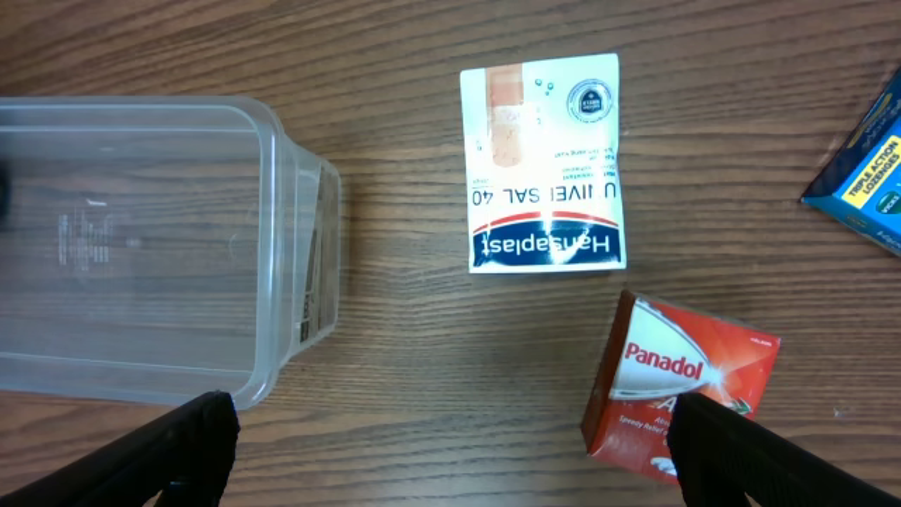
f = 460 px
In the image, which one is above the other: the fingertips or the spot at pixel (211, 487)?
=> In the image, the fingertips are above the spot at pixel (211, 487).
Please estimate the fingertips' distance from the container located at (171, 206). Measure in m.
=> 0.291 m.
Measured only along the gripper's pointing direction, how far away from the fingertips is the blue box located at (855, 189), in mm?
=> Roughly 134 mm.
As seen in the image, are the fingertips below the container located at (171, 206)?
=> Yes.
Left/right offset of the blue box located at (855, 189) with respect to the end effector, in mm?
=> It comes to 190 mm to the right.
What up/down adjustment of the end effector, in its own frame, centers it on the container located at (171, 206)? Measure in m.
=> It's 0.029 m down in the gripper's frame.
